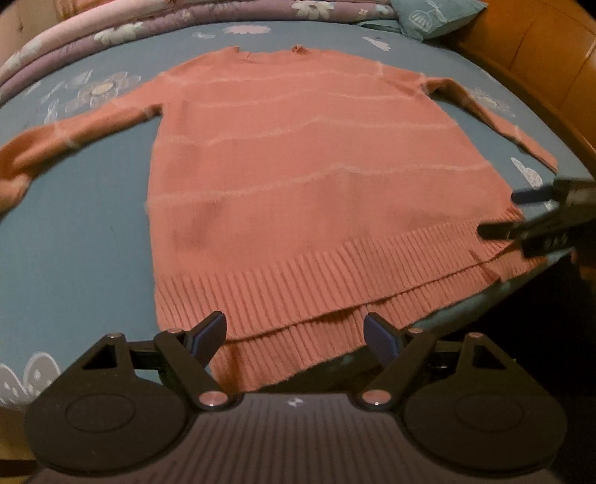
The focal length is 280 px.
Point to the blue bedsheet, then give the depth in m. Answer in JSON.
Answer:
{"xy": [75, 231], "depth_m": 0.216}

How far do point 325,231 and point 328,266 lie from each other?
1.29 inches

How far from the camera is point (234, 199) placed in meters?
0.239

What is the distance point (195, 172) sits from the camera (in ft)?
0.813

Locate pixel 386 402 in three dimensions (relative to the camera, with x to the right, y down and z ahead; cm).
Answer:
(2.3, 3.7, 5.9)

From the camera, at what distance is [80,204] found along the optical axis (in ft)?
0.767

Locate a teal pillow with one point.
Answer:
(436,14)

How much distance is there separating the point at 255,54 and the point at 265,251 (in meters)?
0.488

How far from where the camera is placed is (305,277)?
204 mm

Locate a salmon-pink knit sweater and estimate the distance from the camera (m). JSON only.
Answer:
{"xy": [298, 178], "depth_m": 0.257}

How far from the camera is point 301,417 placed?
55 millimetres

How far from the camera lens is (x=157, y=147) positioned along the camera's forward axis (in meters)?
0.251

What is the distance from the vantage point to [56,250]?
0.203 m

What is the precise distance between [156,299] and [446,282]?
9.31 inches

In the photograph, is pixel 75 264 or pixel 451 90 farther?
pixel 451 90

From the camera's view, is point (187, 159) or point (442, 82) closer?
point (187, 159)

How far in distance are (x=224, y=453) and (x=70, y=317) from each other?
0.722 feet

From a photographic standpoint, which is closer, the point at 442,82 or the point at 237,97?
the point at 237,97

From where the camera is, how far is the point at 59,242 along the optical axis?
207 millimetres

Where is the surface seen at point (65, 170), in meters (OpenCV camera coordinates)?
(-0.301, -0.106, 0.260)
